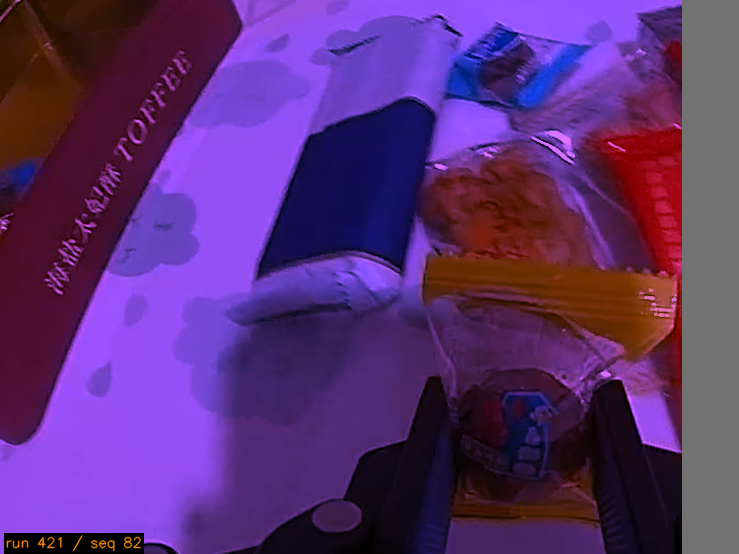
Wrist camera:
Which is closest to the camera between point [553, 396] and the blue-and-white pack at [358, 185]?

Point [553, 396]

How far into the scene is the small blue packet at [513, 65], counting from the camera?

0.206 metres

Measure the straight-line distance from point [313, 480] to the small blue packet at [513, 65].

0.150 metres

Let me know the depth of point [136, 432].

0.205 metres

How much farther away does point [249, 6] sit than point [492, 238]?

0.149 metres

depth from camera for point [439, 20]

0.218 metres

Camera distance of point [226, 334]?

0.212 metres

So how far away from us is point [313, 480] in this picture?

0.177 metres

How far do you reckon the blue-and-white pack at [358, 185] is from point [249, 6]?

0.183 metres

